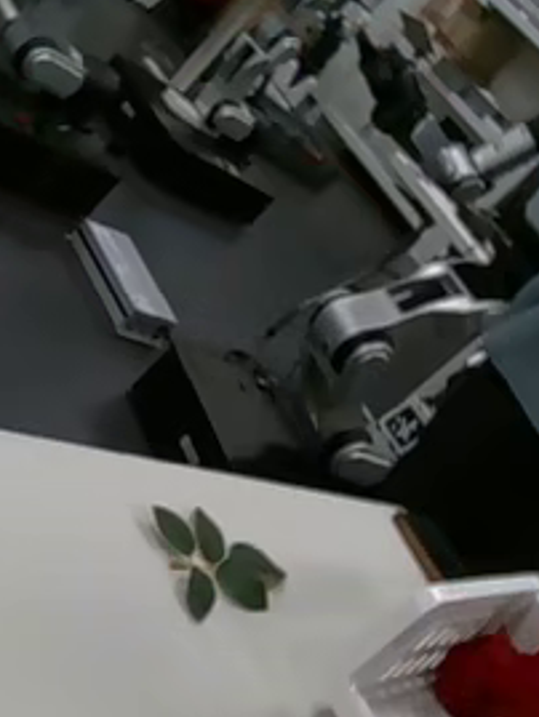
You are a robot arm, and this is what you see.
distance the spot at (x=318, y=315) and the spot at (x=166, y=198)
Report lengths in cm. 172
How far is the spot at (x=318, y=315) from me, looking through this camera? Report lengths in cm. 234
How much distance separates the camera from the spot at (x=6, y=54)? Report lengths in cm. 302
